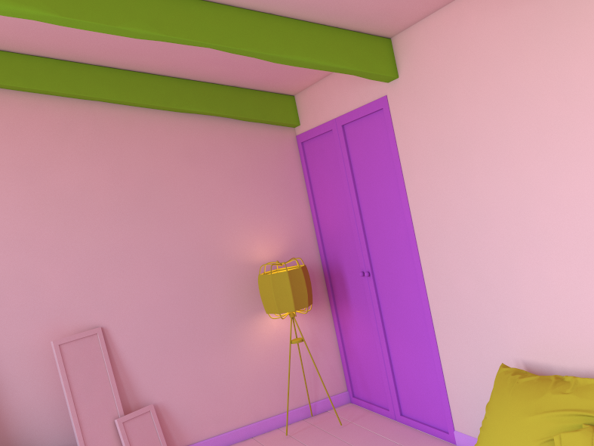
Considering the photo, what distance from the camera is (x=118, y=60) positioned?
538cm

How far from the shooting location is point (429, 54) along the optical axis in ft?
13.9

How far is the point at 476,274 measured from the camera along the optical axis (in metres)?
4.26

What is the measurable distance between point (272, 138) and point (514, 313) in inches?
119

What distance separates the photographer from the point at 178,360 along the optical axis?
578 centimetres

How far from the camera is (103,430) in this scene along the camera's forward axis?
5332mm

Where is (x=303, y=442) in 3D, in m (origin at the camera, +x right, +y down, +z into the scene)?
(0.05, 1.81, 5.58)

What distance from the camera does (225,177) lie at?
603cm

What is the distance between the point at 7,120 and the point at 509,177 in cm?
389

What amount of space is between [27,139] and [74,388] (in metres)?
2.00

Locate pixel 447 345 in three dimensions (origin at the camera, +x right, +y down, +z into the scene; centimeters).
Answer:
(106, 86, 471)

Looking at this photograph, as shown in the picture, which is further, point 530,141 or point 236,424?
point 236,424

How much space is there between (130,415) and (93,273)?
46.6 inches

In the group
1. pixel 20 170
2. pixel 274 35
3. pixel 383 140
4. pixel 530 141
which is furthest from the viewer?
pixel 20 170

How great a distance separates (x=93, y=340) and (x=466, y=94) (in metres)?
3.48

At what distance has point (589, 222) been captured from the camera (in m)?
3.35

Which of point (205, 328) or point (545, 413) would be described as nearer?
point (545, 413)

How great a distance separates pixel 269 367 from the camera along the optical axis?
610cm

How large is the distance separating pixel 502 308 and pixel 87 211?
11.1 ft

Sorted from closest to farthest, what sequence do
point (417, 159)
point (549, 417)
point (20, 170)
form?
point (549, 417) < point (417, 159) < point (20, 170)

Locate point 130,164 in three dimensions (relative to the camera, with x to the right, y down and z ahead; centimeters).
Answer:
(-141, -50, 571)

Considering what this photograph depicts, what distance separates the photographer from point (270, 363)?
20.0ft

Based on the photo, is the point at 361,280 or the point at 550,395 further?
the point at 361,280
